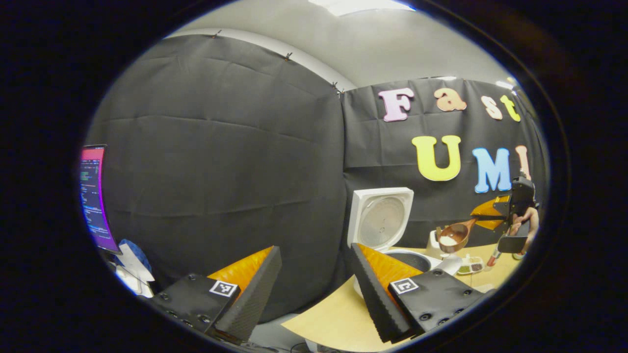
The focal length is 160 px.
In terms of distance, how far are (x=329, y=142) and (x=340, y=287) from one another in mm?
1000

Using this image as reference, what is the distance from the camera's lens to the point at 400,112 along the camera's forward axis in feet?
3.157

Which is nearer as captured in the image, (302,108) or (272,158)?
(272,158)

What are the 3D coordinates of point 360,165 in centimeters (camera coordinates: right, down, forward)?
(33.0, -10.0, 111.7)

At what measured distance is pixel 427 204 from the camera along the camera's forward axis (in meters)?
0.784

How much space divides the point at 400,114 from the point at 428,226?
2.973ft

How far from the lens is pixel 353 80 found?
9.513 feet

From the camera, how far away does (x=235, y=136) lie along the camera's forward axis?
1.944 feet

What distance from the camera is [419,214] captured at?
803mm

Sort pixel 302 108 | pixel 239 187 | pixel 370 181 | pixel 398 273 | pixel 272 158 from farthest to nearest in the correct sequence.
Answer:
pixel 370 181, pixel 302 108, pixel 272 158, pixel 239 187, pixel 398 273

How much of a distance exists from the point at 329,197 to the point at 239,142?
69.6 cm

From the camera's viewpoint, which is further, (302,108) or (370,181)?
(370,181)

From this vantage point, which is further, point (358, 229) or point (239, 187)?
point (239, 187)

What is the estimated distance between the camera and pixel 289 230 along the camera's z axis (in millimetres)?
798

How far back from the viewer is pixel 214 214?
1.688 feet

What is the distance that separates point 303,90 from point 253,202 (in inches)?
35.70

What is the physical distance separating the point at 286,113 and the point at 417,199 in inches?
39.13

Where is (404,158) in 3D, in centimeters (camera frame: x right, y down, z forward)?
(58.6, -14.6, 92.0)

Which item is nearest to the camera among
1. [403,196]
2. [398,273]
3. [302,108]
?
[398,273]

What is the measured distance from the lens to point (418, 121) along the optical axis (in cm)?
86.8

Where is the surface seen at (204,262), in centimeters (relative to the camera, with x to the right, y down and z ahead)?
(-46.4, 39.9, 43.8)

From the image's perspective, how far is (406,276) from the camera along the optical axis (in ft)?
0.249

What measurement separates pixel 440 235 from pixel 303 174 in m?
0.818
